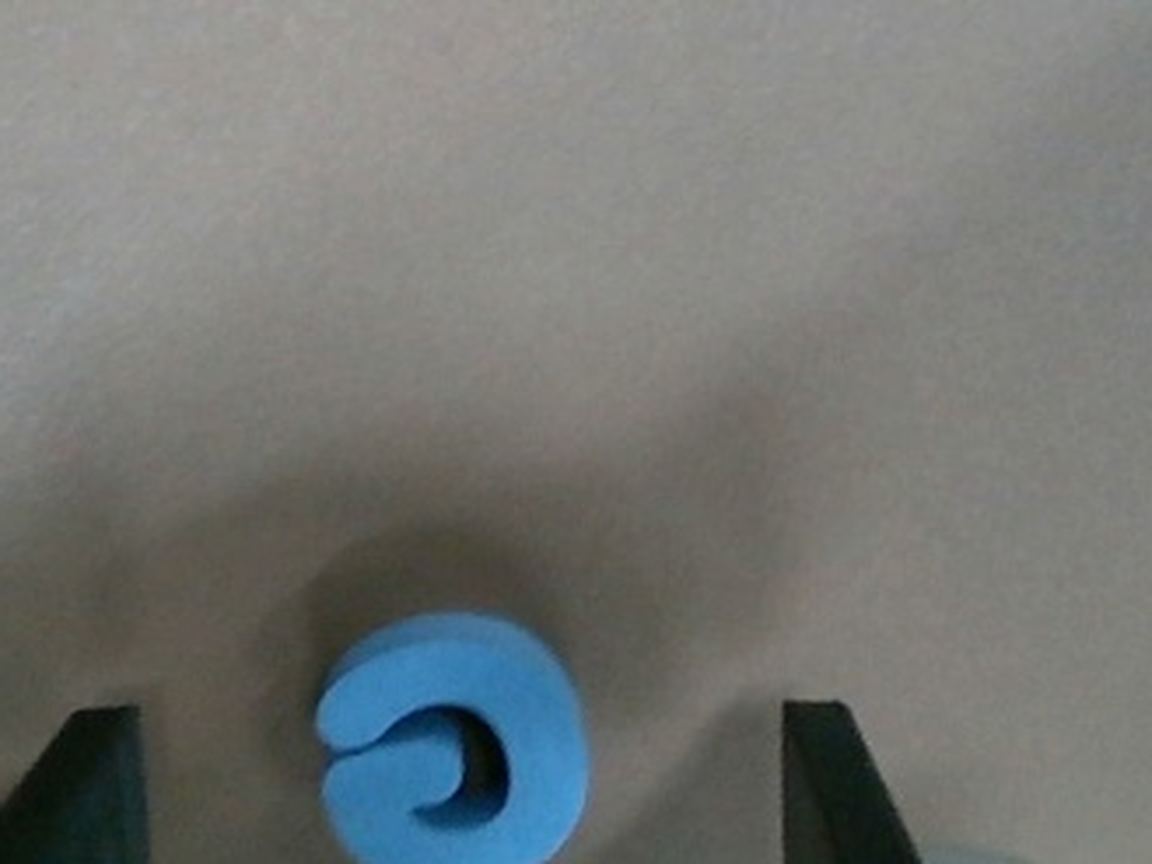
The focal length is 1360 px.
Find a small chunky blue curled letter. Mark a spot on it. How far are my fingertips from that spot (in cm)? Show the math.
Where the fingertips would meet: pixel (462, 750), depth ~ 16.4 cm
Small chunky blue curled letter: pixel (446, 715), depth ~ 16.1 cm
Forward = object depth - fingertip depth = 16.1 - 16.4 = -0.3 cm
Right of the fingertips ~ -0.2 cm
Down from the fingertips ~ -0.5 cm
Straight-line distance = sqrt(forward**2 + right**2 + down**2) = sqrt((-0.3)**2 + (-0.2)**2 + (-0.5)**2) = 0.6 cm
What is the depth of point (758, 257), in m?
0.158
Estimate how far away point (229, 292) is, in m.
0.159
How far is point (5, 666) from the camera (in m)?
0.167
